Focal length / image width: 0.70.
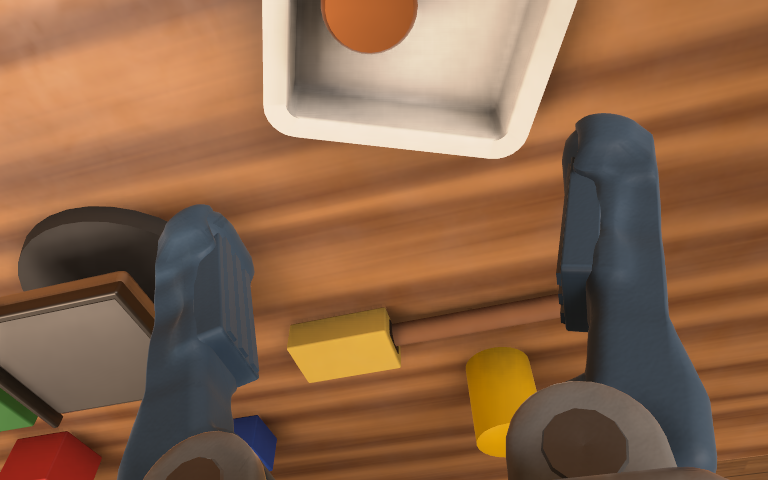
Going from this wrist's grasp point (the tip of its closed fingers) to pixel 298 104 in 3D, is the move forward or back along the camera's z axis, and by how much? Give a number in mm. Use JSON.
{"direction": "forward", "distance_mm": 160}

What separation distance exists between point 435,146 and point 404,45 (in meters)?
0.05

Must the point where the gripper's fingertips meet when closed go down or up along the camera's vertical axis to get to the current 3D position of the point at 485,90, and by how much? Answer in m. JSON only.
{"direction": "up", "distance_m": 0.073}

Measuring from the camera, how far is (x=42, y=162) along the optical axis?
331mm

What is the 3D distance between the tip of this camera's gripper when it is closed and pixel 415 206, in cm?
23.6

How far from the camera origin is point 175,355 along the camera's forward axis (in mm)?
93

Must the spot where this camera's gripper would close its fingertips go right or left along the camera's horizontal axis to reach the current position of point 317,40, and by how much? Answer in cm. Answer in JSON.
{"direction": "left", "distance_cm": 3.6}

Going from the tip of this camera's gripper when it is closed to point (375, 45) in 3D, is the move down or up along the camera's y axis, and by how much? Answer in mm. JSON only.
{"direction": "up", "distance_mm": 74}

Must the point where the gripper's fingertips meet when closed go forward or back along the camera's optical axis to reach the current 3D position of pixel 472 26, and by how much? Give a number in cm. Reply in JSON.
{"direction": "forward", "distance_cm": 15.2}

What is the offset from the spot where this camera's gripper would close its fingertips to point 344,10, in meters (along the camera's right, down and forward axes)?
(-0.018, -0.084, 0.098)

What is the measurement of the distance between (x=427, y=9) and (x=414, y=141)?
6.5cm

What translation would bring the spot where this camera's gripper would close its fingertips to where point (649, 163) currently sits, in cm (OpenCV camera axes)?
(4.4, -0.4, -2.8)

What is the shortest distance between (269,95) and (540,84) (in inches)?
5.20

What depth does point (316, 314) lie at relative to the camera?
43.0cm

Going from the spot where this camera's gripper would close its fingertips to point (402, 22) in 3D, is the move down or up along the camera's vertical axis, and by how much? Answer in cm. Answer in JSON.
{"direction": "up", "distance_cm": 8.1}

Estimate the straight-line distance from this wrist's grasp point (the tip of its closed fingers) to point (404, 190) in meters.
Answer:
0.23

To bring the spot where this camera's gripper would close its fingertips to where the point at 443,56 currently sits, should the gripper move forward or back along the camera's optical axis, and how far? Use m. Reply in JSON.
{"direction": "forward", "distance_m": 0.162}

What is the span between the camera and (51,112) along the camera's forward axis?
0.31 meters

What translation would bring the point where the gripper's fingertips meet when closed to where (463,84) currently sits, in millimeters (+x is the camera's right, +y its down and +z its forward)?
(41, -76, 173)

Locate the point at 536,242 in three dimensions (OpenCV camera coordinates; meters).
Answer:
(0.107, 0.002, 0.381)
